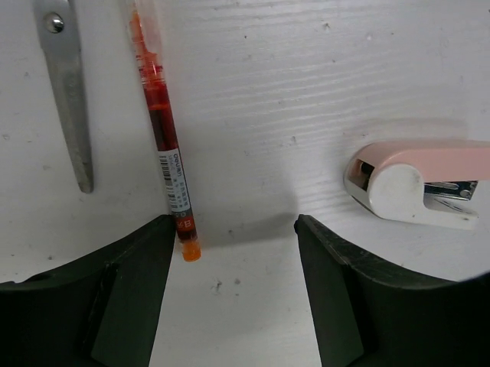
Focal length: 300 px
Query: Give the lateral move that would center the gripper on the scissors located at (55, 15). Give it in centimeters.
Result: left 6.8 centimeters
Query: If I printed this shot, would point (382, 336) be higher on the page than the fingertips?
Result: no
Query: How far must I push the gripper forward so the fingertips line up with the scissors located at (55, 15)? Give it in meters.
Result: 0.043 meters
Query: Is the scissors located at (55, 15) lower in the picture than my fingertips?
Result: no
